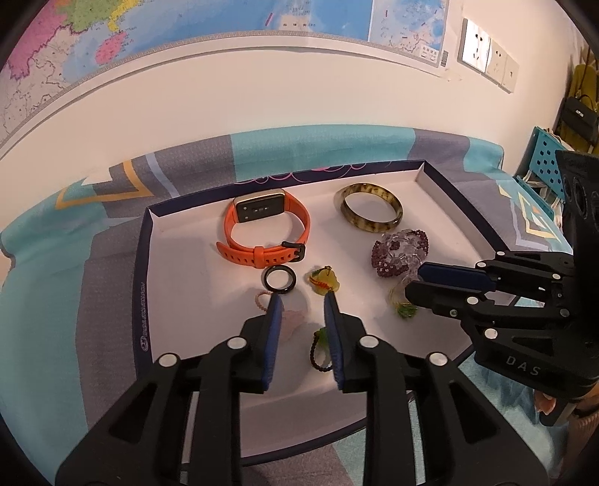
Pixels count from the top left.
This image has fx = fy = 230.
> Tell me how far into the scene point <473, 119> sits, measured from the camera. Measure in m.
The depth is 0.308 meters.
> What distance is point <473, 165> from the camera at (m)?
Depth: 0.367 meters.
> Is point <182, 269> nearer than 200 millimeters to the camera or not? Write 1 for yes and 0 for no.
1
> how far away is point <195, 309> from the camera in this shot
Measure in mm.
It's roughly 137 millimeters from the lens.
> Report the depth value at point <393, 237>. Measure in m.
Point <393, 237> sits about 0.178 meters away.
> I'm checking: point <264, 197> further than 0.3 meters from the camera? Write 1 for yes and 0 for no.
0
